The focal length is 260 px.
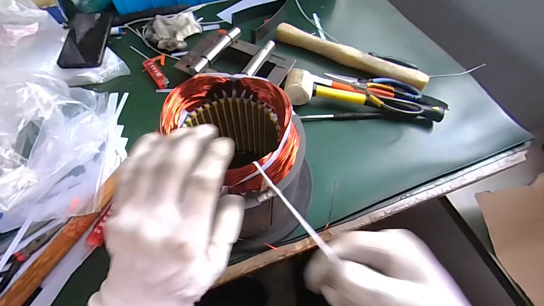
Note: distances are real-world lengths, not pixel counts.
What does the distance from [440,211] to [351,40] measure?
1.654 feet

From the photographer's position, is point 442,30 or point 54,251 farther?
point 442,30

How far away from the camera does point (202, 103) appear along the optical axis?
297 mm

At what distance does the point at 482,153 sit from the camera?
16.98 inches

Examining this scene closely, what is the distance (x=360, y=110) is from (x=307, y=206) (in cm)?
21.1

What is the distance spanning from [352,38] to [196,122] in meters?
0.603

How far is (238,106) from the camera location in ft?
1.011

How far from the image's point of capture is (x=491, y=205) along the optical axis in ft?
3.096

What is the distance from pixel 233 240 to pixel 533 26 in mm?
1079

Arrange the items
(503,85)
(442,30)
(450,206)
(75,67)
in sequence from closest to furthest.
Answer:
1. (75,67)
2. (450,206)
3. (503,85)
4. (442,30)

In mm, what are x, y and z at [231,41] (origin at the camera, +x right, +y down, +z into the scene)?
(-82, -224, 527)

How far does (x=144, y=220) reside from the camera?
167 millimetres

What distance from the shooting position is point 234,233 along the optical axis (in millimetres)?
203

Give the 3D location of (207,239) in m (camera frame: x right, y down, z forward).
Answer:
(-0.045, 0.060, 0.184)

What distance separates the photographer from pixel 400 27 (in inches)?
25.83

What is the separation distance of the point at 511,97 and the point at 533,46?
0.489 ft

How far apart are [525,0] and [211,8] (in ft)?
3.101

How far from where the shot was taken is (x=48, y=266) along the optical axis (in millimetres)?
324

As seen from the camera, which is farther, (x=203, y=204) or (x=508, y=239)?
(x=508, y=239)

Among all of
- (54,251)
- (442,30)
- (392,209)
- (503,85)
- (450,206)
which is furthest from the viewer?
(442,30)

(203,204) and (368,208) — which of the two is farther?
(368,208)

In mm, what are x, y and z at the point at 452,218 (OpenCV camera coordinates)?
(425, 155, 618)

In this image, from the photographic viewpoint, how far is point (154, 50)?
0.575 metres
